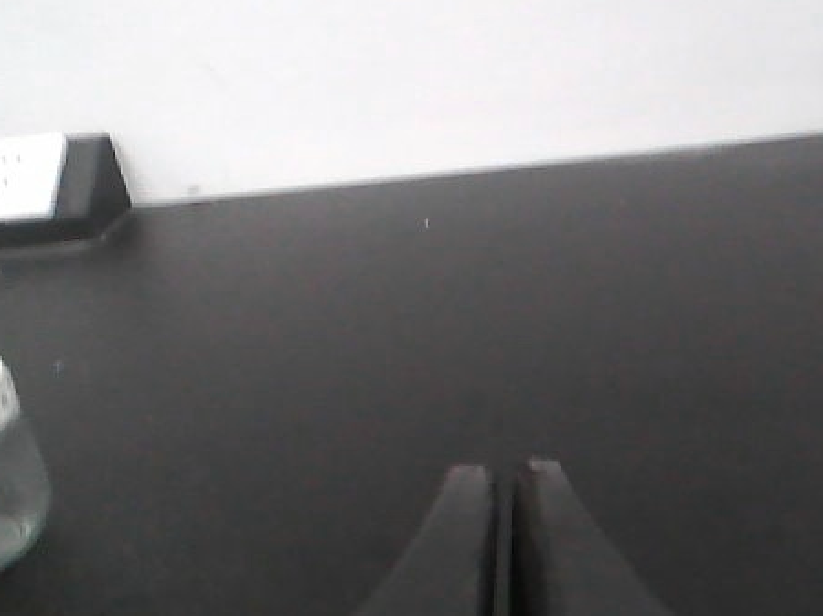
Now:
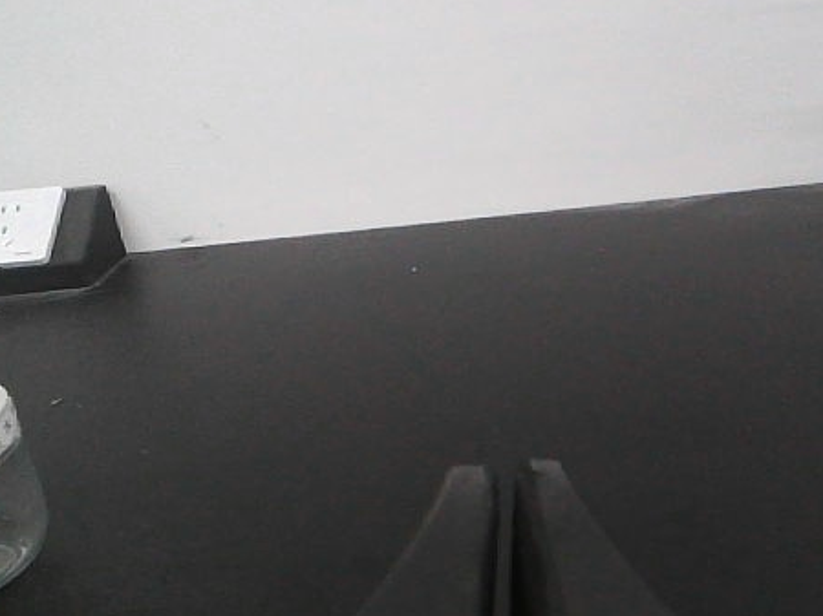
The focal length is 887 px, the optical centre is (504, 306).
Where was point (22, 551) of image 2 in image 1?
[26, 529]
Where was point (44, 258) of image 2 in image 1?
[48, 212]
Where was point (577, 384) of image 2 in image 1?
[596, 350]
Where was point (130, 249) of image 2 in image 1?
[136, 201]
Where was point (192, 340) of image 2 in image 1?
[199, 300]
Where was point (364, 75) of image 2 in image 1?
[373, 17]
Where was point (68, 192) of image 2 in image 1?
[70, 141]
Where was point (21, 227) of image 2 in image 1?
[23, 179]
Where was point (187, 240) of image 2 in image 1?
[194, 192]
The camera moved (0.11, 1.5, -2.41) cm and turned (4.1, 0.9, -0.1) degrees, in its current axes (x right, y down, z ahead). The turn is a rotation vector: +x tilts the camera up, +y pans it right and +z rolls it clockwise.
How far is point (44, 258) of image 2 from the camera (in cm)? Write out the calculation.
In image 1: (48, 212)
Lens distortion: small
With the camera's turn undone = (48, 212) rotated by (-4.1, -0.9, 0.1) degrees = (33, 274)
Disparity in y = 274 − 258 = 16 px
Pixels from centre = 274 − 306 = -32 px
Depth = (focal length × move down − pixels from centre × move ahead) ÷ disparity = (887 × 1.5 − (-32) × (-2.41)) ÷ 16 = (1330.5 − 77.12) ÷ 16 = 1253.38 ÷ 16 = 78.3 cm
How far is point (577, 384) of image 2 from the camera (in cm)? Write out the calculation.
In image 1: (596, 350)
Lens distortion: small
With the camera's turn undone = (596, 350) rotated by (-4.1, -0.9, 0.1) degrees = (582, 414)
Disparity in y = 414 − 384 = 30 px
Pixels from centre = 414 − 306 = 108 px
Depth = (focal length × move down − pixels from centre × move ahead) ÷ disparity = (887 × 1.5 − 108 × (-2.41)) ÷ 30 = (1330.5 − (-260.28)) ÷ 30 = 1590.78 ÷ 30 = 53.0 cm
